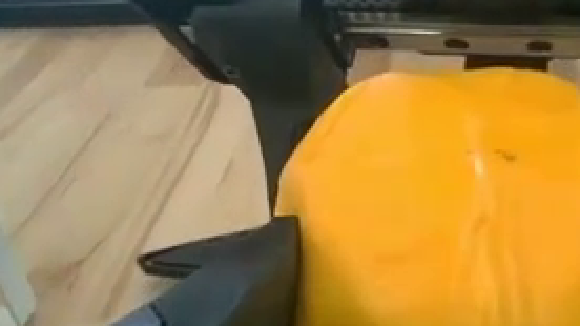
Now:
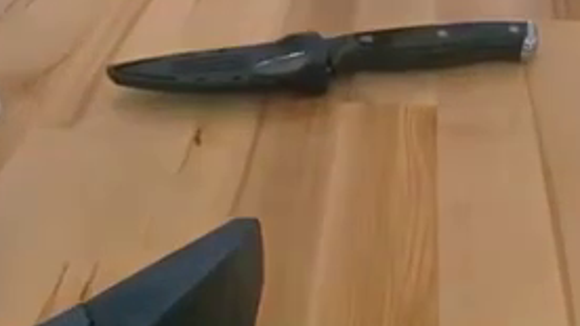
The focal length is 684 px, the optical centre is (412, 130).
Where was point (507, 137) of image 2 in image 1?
hidden
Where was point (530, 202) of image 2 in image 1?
out of view
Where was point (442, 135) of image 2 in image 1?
hidden
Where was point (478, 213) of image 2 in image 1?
out of view
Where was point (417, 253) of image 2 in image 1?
out of view
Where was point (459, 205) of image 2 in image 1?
out of view
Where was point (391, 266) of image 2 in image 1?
out of view
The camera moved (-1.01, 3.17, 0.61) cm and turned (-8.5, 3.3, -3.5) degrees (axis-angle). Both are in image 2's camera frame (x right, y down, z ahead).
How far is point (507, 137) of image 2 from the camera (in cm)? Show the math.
Match in image 1: hidden, so can't triangulate
Depth ≈ 29.8 cm
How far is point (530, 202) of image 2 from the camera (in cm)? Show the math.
Match in image 1: out of view, so can't triangulate
Depth ≈ 26.9 cm
